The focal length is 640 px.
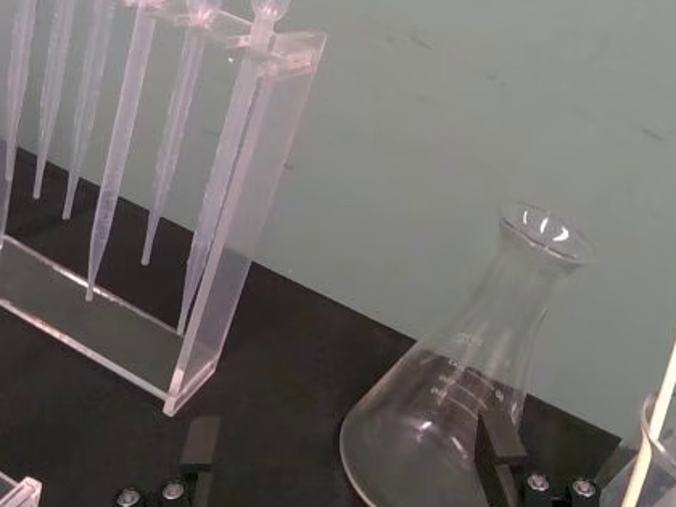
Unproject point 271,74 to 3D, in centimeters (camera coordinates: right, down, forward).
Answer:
(-2.6, -7.0, 24.2)

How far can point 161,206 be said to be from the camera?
284 millimetres

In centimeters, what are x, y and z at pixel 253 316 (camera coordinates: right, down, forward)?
(-5.2, 3.8, 39.0)

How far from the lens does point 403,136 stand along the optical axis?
0.642 m

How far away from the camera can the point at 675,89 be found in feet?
1.815

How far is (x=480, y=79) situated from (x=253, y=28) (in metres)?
0.400

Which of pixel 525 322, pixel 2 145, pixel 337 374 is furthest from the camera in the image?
pixel 337 374

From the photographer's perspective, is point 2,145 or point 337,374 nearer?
point 2,145

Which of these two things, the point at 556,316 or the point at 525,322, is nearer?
the point at 525,322

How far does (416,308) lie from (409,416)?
1.383 feet

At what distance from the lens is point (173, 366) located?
329mm

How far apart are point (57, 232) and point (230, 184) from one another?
179 mm

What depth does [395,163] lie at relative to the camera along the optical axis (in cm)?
65.4

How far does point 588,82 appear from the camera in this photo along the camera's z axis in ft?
1.876

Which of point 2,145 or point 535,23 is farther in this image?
point 535,23

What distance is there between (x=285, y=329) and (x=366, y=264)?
1.064ft

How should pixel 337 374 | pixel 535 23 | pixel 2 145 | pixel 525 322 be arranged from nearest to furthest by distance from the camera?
pixel 525 322, pixel 2 145, pixel 337 374, pixel 535 23

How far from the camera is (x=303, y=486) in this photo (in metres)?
0.297

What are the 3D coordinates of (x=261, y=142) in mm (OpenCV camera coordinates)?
(-31, -46, 257)

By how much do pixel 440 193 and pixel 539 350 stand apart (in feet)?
0.650

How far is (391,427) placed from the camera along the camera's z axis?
0.296 meters

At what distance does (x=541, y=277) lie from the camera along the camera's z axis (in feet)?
0.839

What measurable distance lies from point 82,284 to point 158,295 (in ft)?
0.144
